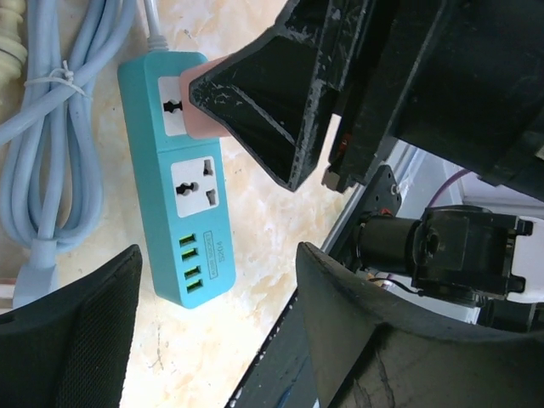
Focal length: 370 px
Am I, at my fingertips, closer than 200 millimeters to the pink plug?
yes

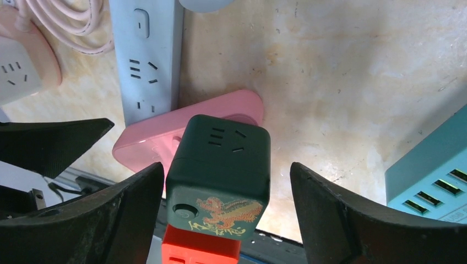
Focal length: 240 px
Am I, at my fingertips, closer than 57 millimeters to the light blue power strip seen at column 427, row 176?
no

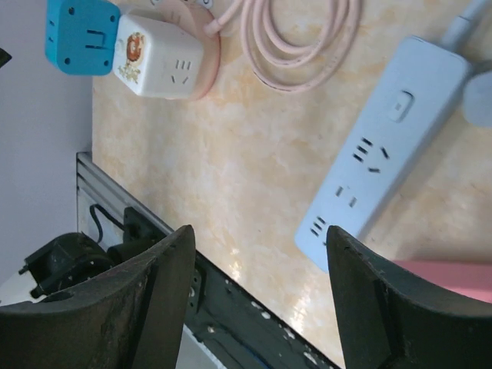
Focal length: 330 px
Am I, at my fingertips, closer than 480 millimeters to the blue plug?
yes

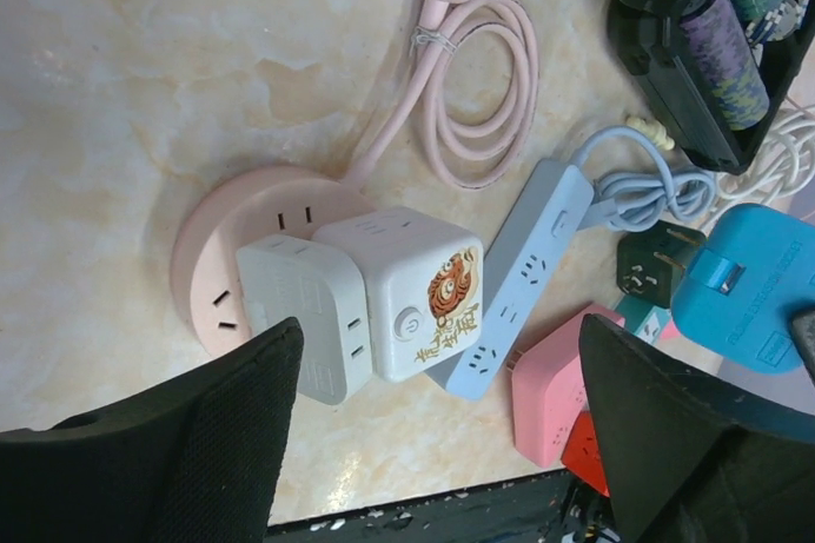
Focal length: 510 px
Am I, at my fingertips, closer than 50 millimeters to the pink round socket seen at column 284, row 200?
no

